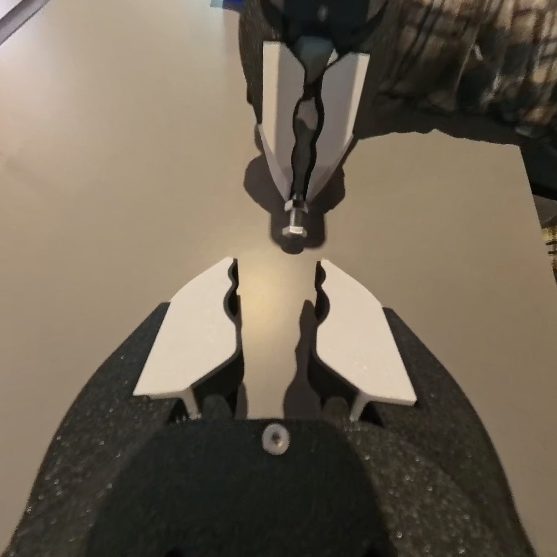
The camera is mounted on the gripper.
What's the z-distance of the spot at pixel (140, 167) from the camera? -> approx. 210 mm
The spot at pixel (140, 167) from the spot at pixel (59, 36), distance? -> approx. 214 mm
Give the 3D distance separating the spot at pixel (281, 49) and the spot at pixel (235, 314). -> approx. 165 mm
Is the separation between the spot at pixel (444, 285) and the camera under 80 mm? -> nope
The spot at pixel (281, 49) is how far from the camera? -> approx. 138 mm
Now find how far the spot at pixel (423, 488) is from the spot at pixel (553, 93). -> approx. 380 mm
